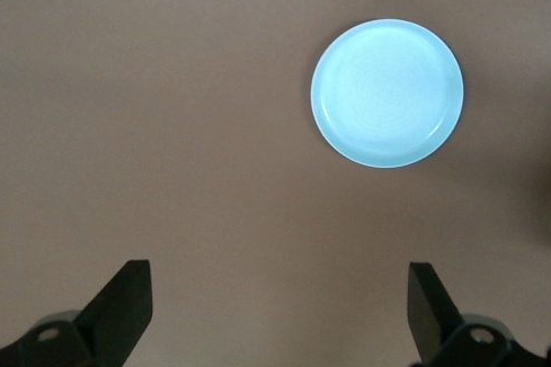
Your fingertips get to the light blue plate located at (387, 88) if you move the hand 110mm right, 70mm up and 393mm forward.
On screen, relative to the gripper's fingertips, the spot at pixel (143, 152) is higher.
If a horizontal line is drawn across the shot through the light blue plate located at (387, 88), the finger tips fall below it.
